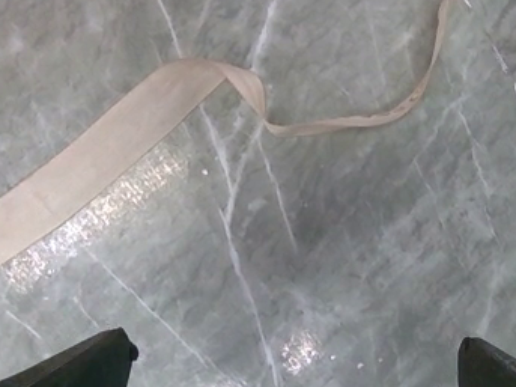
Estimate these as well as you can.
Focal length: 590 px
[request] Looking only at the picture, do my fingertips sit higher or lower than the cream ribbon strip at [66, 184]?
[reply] lower
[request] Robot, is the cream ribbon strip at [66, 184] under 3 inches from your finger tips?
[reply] no
